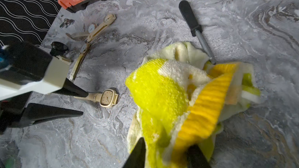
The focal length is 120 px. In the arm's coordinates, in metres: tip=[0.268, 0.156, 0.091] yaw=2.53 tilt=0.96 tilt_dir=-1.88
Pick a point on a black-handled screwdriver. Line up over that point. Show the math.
Black-handled screwdriver: pixel (197, 32)
Going straight down, the gripper lands at: (167, 144)
Gap right in the image ≈ 0.026 m
Gap up in the image ≈ 0.153 m
Image right, in the arm's axes = (cos(yaw), sin(yaw)) = (cos(2.53), sin(2.53)) = (-0.819, 0.574)
Image up, in the arm's axes = (-sin(yaw), cos(yaw)) = (-0.574, -0.819)
Move = gap right × image right + gap up × image up = 0.026 × (-0.819, 0.574) + 0.153 × (-0.574, -0.819) = (-0.109, -0.110) m
Target = tip + move = (0.268, 0.156) + (-0.109, -0.110) = (0.159, 0.046) m
Distance to move = √((-0.109)² + (-0.110)²) = 0.155 m
Lined up to begin with (within 0.02 m)? 0.155 ≥ 0.02, so no
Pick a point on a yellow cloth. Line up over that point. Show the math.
Yellow cloth: pixel (163, 93)
Going straight down, the gripper lands at: (167, 144)
Gap right in the image ≈ -0.005 m
Gap up in the image ≈ 0.040 m
Image right, in the arm's axes = (cos(yaw), sin(yaw)) = (cos(2.53), sin(2.53)) = (-0.819, 0.574)
Image up, in the arm's axes = (-sin(yaw), cos(yaw)) = (-0.574, -0.819)
Move = gap right × image right + gap up × image up = -0.005 × (-0.819, 0.574) + 0.040 × (-0.574, -0.819) = (-0.019, -0.036) m
Target = tip + move = (0.268, 0.156) + (-0.019, -0.036) = (0.249, 0.120) m
Distance to move = √((-0.019)² + (-0.036)²) = 0.041 m
Lined up to begin with (within 0.02 m)? 0.041 ≥ 0.02, so no
